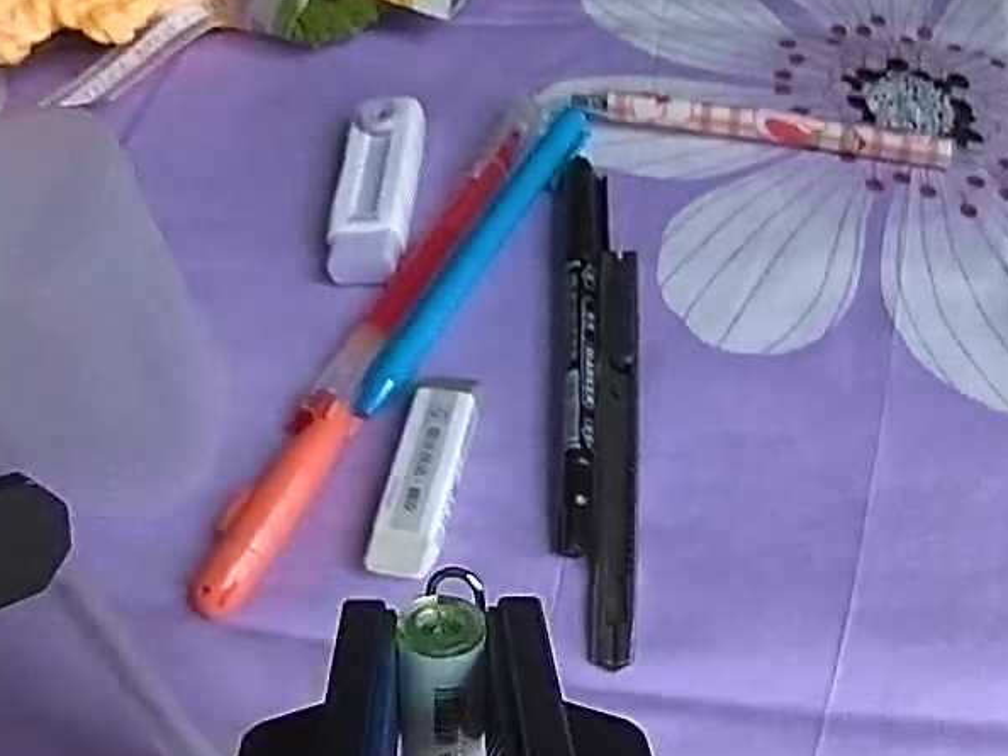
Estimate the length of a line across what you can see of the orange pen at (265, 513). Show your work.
Real size ~ 6.9 cm
Endpoints: (199, 612), (341, 403)
Size in the image = sqrt((341 - 199)**2 + (612 - 403)**2) = 253 px
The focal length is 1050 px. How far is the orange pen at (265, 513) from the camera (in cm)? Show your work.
Distance = focal length * real size / size in the image = 1050 * 6.9 / 253 = 28.6 cm
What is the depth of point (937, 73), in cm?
34.2
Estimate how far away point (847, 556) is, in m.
0.24
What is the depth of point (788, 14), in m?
0.38
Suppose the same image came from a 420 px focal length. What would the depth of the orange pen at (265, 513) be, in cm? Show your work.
Distance = focal length * real size / size in the image = 420 * 6.9 / 253 = 11.5 cm
